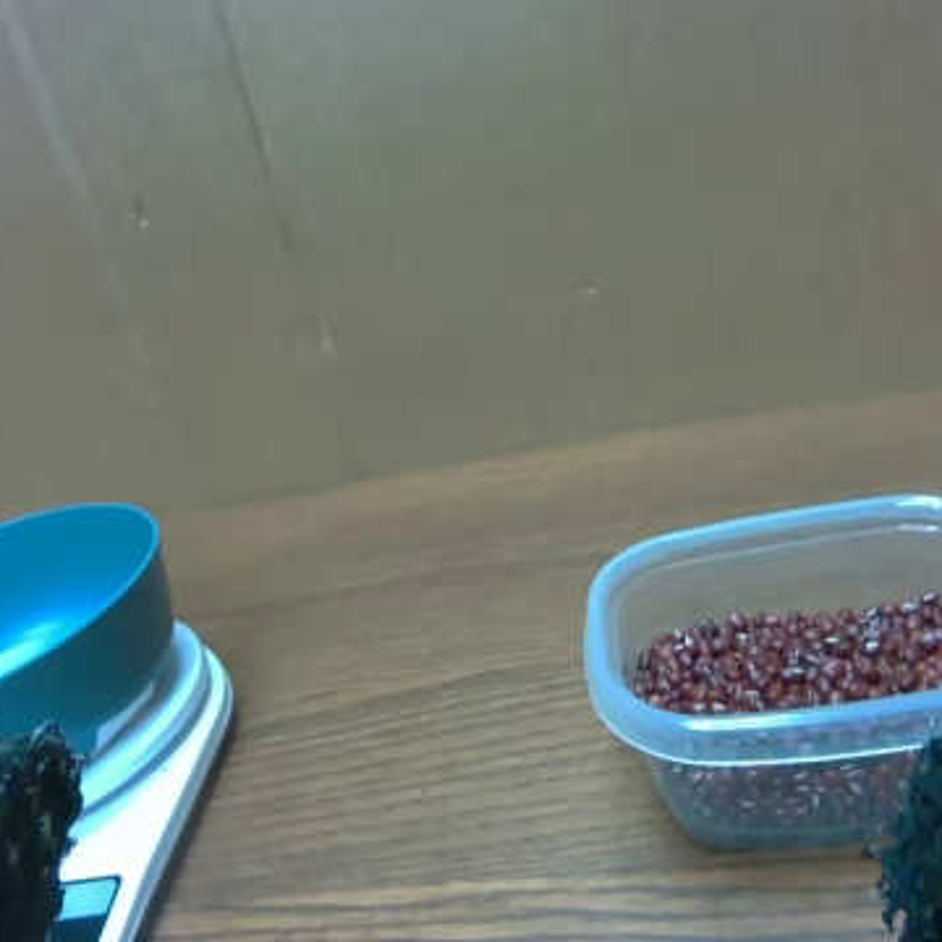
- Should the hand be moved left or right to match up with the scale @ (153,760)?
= left
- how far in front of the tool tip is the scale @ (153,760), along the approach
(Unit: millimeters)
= 203
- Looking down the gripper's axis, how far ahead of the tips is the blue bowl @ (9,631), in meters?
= 0.285
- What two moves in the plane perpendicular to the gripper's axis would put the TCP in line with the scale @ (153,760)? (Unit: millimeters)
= left 148, then down 193
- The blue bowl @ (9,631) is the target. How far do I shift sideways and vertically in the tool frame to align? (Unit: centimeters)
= left 25.2, then down 18.6
